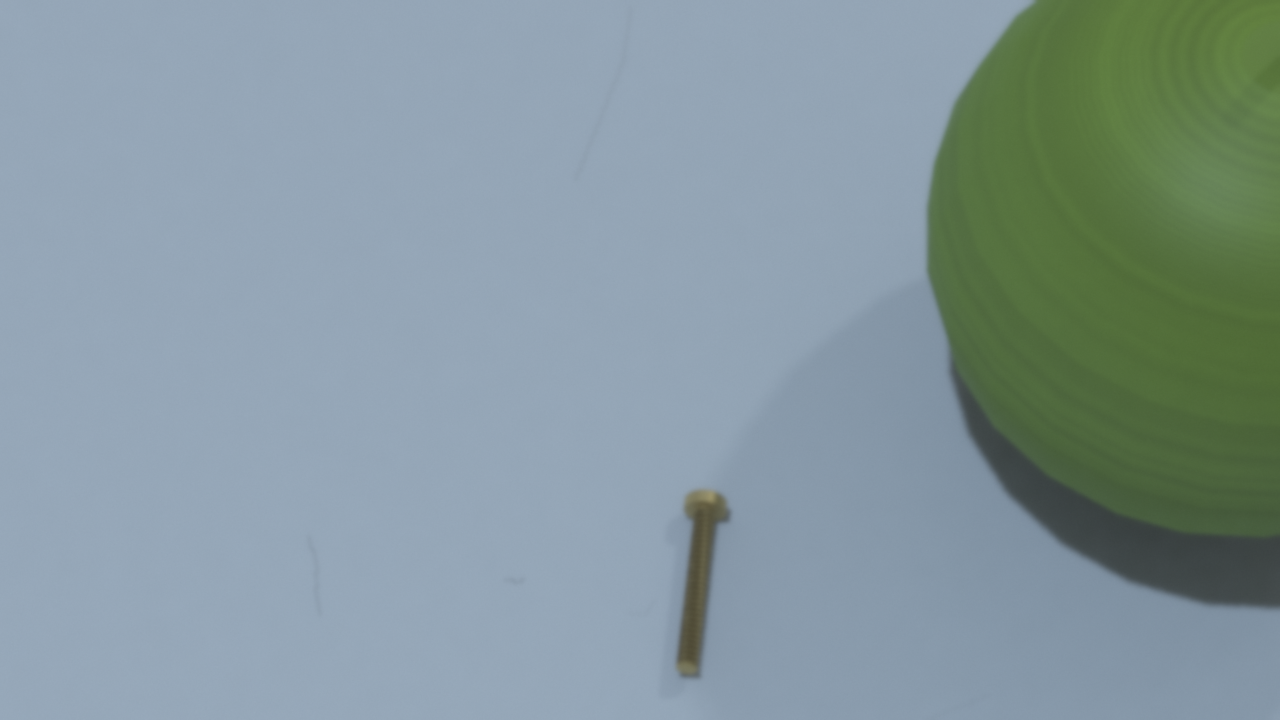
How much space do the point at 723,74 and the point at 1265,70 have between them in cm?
10.7

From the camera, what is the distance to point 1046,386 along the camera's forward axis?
1.039ft

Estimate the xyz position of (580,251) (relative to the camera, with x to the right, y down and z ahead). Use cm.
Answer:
(-0.8, -1.5, 37.8)

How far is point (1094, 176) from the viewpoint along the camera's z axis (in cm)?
30.7

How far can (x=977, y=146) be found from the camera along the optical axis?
1.058 ft

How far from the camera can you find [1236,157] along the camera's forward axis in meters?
0.301

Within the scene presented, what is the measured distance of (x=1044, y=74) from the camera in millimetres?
317

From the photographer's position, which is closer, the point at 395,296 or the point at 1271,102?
the point at 1271,102

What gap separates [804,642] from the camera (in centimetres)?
34.6

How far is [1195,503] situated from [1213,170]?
4.2cm

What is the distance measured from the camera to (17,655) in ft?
1.131

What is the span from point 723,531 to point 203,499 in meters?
0.069

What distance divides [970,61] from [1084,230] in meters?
0.093

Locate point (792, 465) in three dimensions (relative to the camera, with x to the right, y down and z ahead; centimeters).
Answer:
(2.1, 1.4, 36.0)

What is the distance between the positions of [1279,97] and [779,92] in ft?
0.339

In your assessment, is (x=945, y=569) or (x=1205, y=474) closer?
(x=1205, y=474)

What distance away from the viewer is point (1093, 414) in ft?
1.031

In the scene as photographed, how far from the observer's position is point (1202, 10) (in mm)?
312

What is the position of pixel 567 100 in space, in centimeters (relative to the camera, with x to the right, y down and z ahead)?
(-1.1, -3.8, 39.1)
